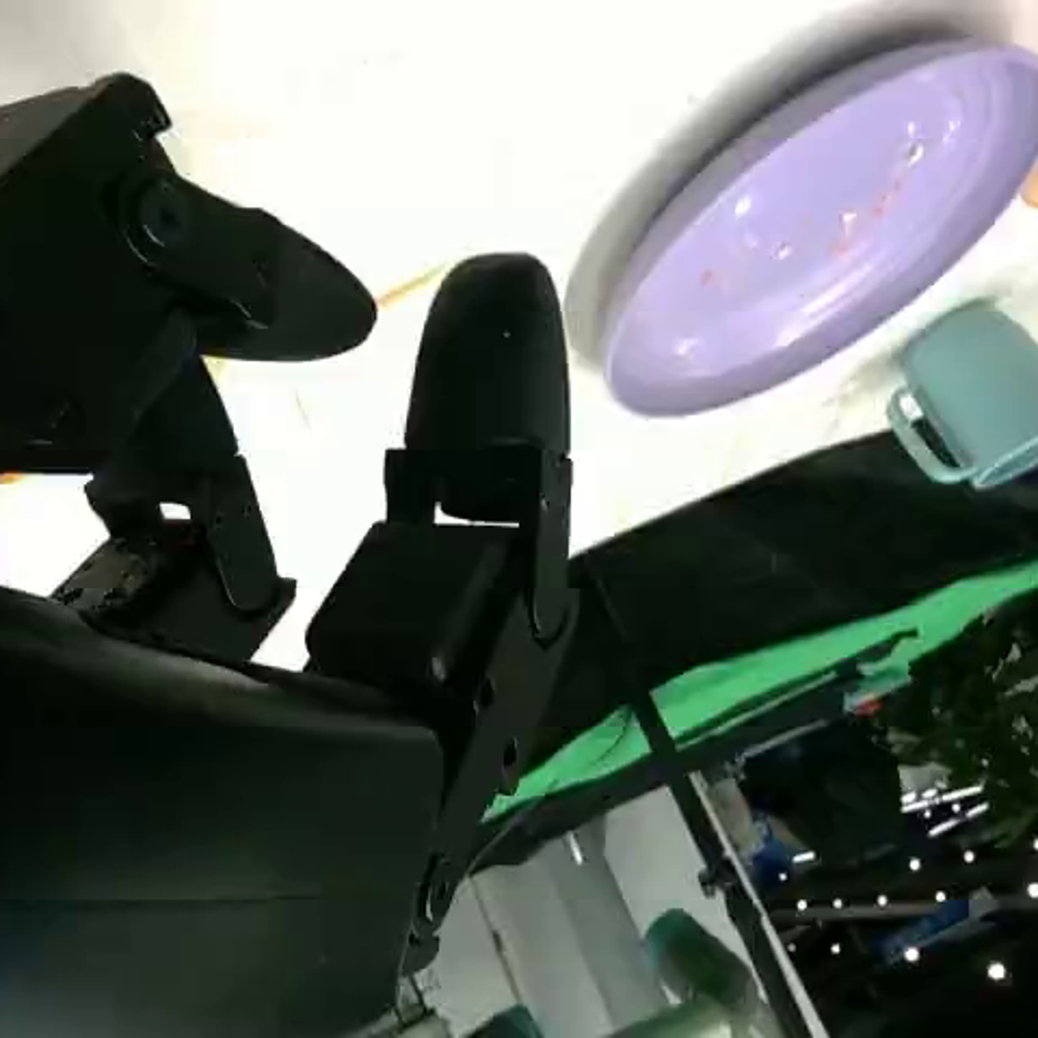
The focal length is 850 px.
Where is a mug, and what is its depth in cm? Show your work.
Pixel: (989, 398)
Edges: (921, 330), (1033, 467)
Span in the image = √((1033 − 921)² + (467 − 330)²) = 177 px
Physical span ≈ 11.5 cm
Distance = focal length × physical span / span in the image = 850 × 11.5 / 177 = 55.2 cm
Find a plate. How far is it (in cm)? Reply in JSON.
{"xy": [827, 217], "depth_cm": 35.9}
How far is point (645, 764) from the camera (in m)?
1.19
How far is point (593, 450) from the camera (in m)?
0.49
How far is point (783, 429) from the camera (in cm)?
58.6
